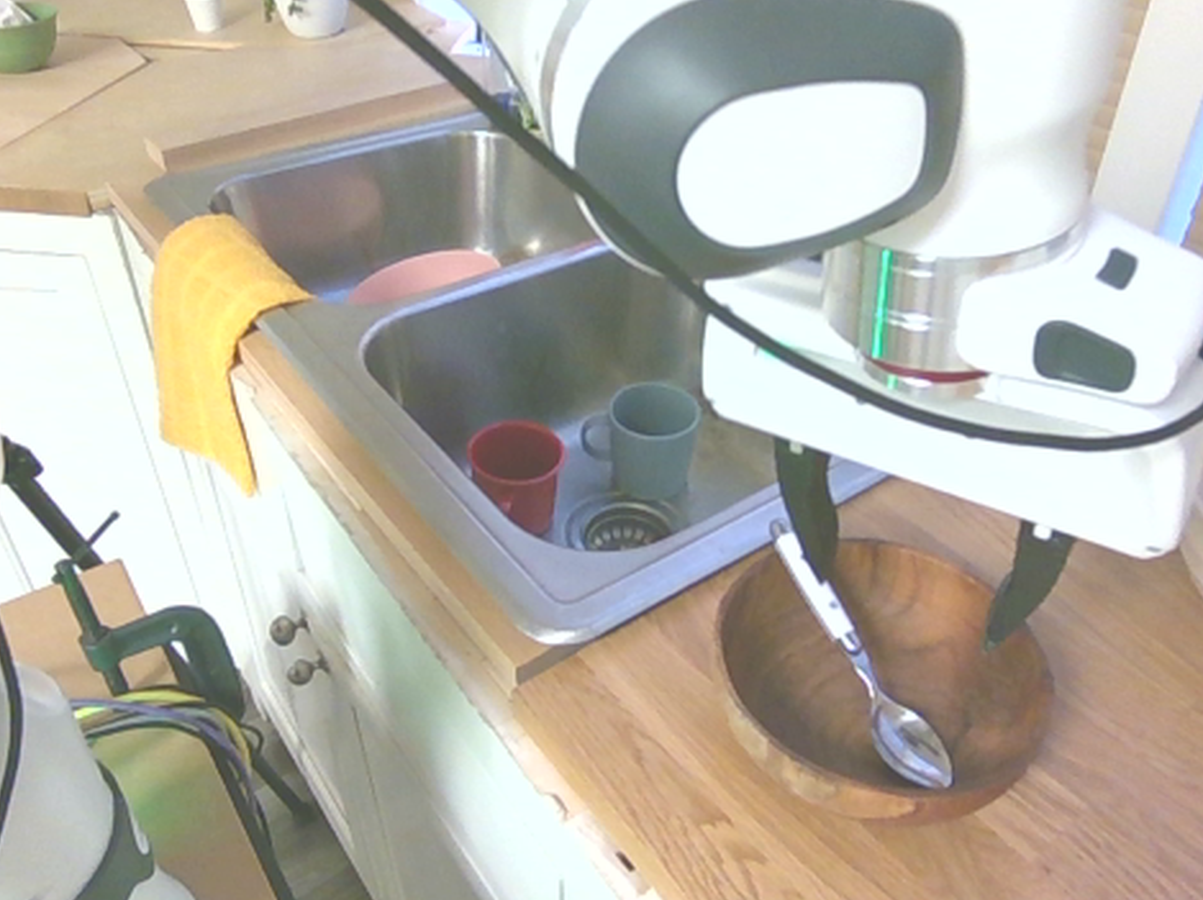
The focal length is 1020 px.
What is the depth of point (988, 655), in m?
0.463
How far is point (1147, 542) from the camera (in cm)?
36.7
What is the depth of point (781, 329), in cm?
42.1
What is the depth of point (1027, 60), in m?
0.287
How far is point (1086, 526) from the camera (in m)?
0.381
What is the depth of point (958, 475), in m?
0.406
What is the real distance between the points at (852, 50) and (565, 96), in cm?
8.4
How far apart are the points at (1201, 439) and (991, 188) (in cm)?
12.4
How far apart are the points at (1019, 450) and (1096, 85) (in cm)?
13.7
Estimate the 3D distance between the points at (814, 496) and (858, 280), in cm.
14.9
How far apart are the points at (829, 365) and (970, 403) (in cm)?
5.8
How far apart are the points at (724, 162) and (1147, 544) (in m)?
0.223
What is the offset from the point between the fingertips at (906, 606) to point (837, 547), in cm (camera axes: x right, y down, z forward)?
-2.9, -2.6, 1.8
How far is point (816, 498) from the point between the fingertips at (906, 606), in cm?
7.5
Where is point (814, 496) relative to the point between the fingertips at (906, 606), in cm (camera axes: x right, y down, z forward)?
-5.0, -5.5, -2.0
